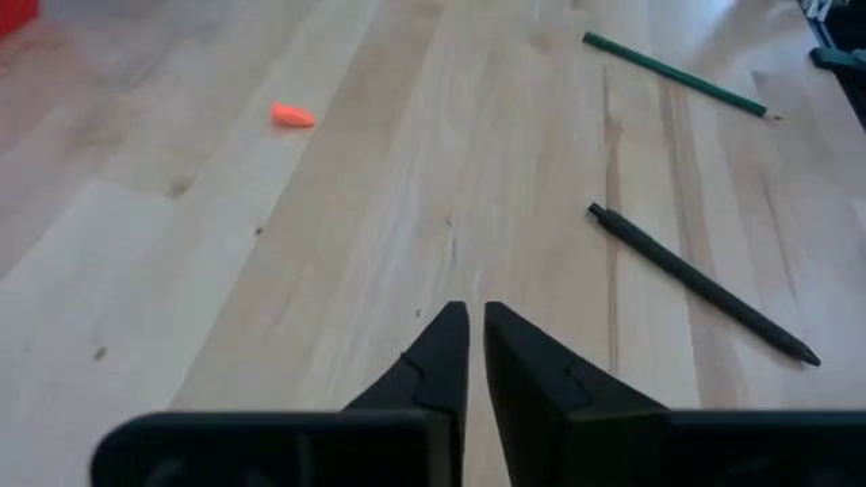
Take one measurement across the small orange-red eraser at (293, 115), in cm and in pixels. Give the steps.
Real size ≈ 2.4 cm
Edges: (273, 113), (314, 118)
Apparent size = sqrt((314 - 273)^2 + (118 - 113)^2) = 41 px
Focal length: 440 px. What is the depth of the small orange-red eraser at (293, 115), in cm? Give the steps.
Distance from the camera = focal length * real size / apparent size = 440 * 2.4 / 41 = 25.8 cm
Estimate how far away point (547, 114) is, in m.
0.312
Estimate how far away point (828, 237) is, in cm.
29.0
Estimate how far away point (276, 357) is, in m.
0.193
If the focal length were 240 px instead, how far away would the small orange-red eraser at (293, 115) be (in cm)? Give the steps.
Distance from the camera = focal length * real size / apparent size = 240 * 2.4 / 41 = 14.0 cm
